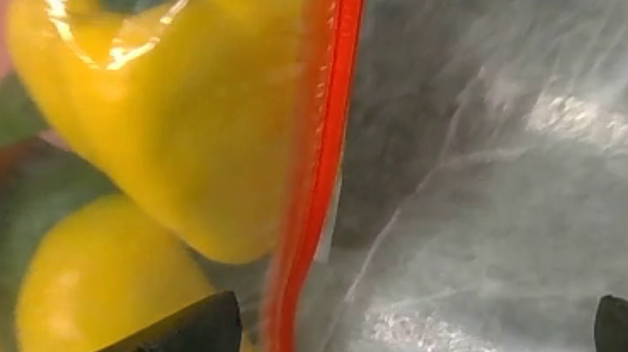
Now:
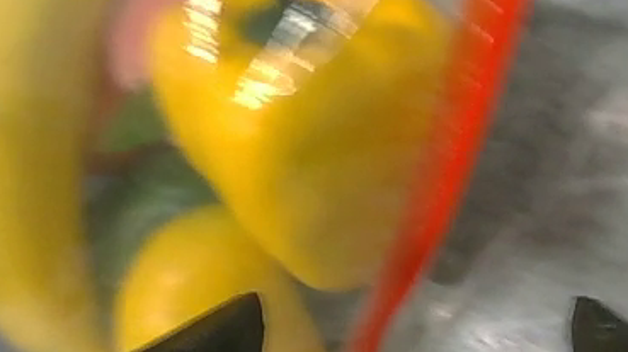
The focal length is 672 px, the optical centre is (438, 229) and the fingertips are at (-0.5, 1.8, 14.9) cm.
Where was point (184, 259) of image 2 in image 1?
[81, 255]
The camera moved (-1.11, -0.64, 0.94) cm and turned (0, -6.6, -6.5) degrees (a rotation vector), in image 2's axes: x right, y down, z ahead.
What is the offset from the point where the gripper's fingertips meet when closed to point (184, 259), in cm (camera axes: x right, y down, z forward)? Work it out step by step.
In image 1: (81, 255)
Lens distortion: too large to triangulate
Depth by eye: about 20.3 cm
Right of the camera = (x - centre x) * depth / focal length = (184 - 438) * 20.3 / 672 = -7.7 cm
Down from the camera = (y - centre y) * depth / focal length = (259 - 229) * 20.3 / 672 = 0.9 cm
Offset = (right, down, depth) - fingertips = (-7.7, 0.9, 20.3) - (-0.5, 1.8, 14.9) = (-7.2, -0.9, 5.4) cm
Is that point where the fingertips would close? no
